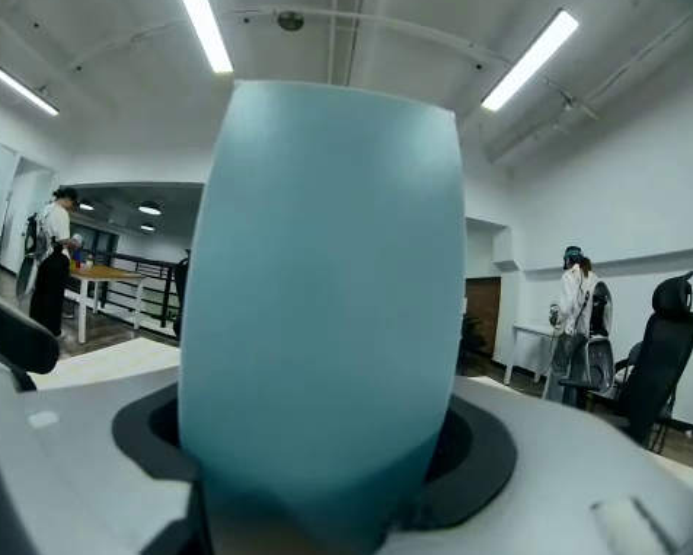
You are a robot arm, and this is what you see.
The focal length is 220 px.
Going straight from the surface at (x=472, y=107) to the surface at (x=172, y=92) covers 4.23 m.
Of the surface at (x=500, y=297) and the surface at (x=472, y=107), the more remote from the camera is the surface at (x=500, y=297).
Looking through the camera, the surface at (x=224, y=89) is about 2.18 m away.
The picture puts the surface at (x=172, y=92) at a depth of 2.03 m.
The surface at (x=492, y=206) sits 2.89 m from the camera.
